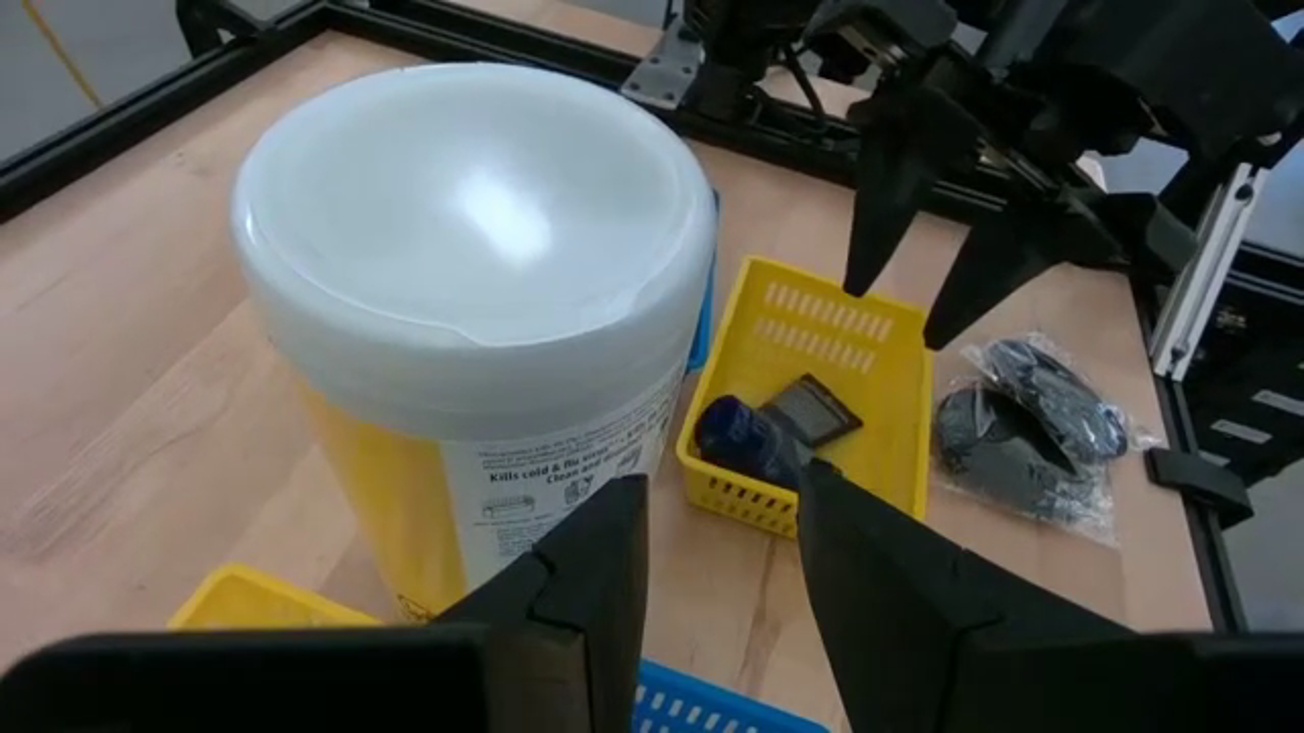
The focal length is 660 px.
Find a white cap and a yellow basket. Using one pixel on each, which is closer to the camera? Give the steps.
White cap: pixel (473, 206), depth ≈ 14.0 cm
Yellow basket: pixel (799, 328), depth ≈ 39.8 cm
Comparison: 14.0 < 39.8
Answer: white cap
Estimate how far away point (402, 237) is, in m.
0.131
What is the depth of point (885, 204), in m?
0.261
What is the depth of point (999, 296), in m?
0.275
